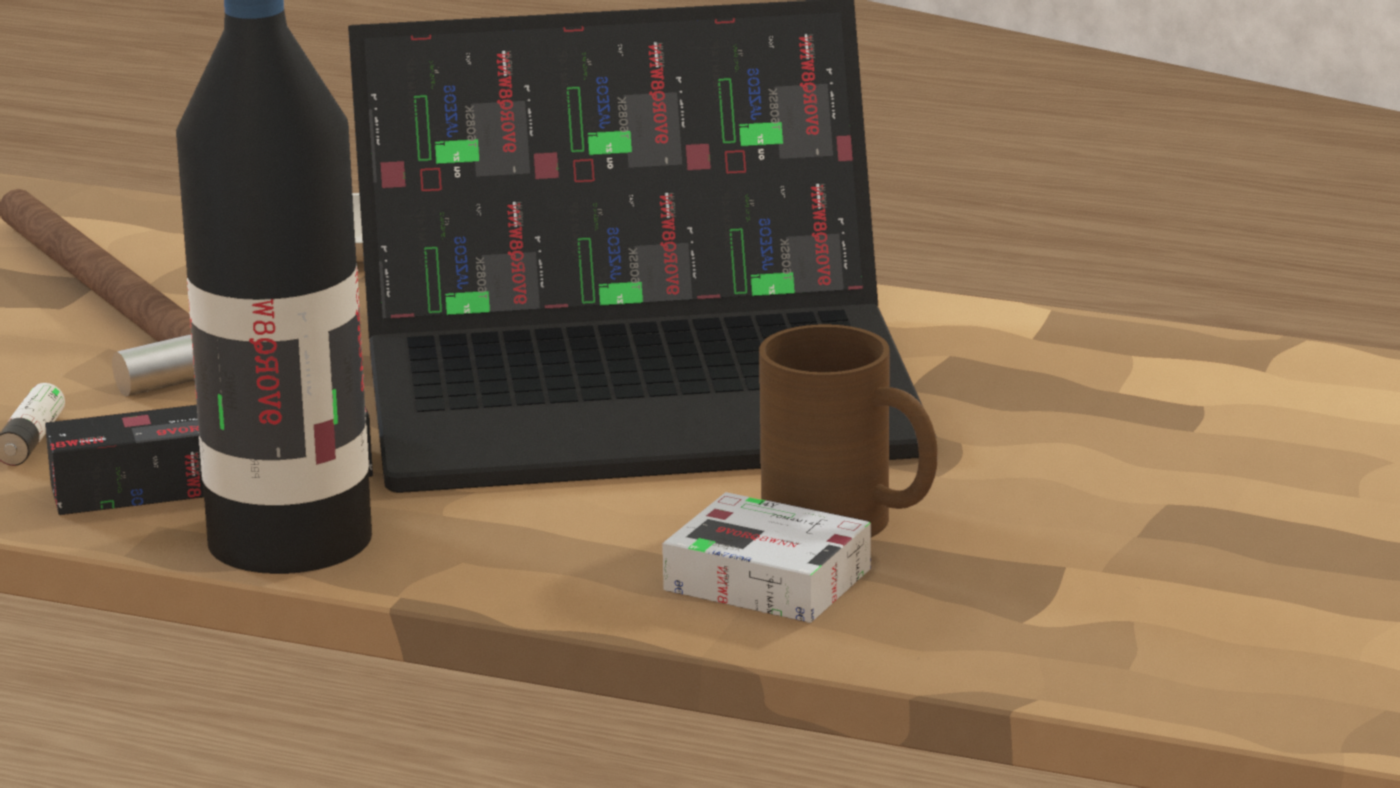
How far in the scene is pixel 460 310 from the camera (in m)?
2.254

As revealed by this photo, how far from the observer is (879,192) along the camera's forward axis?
471.9cm

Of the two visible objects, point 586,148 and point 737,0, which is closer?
point 586,148

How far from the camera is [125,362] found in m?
2.186

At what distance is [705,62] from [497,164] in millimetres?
141

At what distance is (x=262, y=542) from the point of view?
6.469 feet

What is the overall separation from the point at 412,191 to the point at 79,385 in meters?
0.229

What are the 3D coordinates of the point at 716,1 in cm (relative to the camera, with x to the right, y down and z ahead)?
(2.4, -56.9, 546.5)

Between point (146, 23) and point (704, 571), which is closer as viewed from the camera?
point (704, 571)

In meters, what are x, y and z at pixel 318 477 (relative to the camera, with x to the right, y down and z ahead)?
(-0.199, 0.043, 1.962)

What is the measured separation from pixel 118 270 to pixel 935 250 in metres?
2.308

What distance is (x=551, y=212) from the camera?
89.18 inches

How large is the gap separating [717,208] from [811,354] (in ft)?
0.892

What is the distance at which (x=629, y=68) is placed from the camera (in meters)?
2.279

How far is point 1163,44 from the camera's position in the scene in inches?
203.31

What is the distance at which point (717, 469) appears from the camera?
6.838ft

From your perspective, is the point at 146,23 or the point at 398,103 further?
the point at 146,23
